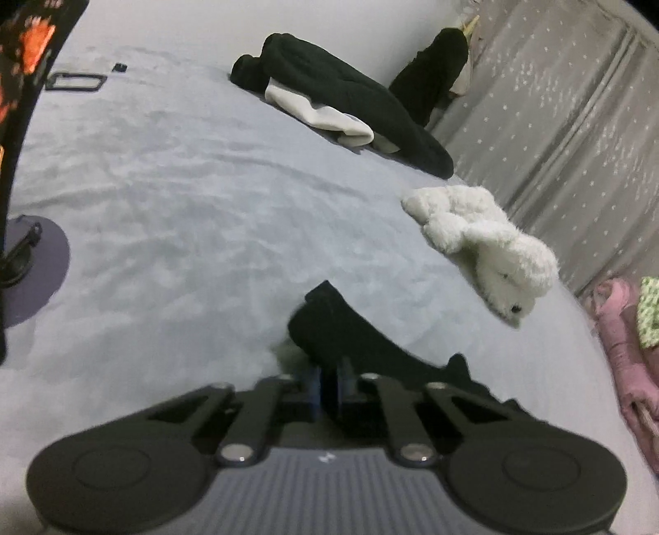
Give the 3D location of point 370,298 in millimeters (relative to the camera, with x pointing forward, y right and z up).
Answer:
(248, 35, -6)

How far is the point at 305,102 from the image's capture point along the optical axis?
55.9 cm

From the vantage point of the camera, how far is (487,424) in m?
0.064

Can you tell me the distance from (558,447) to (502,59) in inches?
104.11

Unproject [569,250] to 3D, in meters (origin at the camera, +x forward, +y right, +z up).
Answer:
(1.677, 1.735, 0.287)

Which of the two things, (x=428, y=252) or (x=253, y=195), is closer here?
(x=253, y=195)

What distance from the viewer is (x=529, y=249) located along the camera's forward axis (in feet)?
1.144

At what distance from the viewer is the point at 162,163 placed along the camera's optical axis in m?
0.234

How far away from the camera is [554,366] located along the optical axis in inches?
14.90

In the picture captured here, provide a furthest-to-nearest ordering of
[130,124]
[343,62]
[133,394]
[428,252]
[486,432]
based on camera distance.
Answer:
[343,62], [428,252], [130,124], [133,394], [486,432]

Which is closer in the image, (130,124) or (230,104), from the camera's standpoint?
(130,124)

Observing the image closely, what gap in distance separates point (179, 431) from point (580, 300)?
245.4 cm

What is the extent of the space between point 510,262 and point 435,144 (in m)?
0.611

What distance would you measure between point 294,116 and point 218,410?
2.045 ft

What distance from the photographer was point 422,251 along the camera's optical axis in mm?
375

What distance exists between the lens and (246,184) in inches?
10.80

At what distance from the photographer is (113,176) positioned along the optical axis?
19.1 centimetres

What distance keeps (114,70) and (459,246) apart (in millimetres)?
687

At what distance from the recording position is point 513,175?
71.03 inches

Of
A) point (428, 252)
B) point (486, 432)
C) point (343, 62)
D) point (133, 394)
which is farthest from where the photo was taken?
point (343, 62)

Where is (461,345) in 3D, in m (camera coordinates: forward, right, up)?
(0.271, 0.129, -0.053)

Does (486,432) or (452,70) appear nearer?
(486,432)
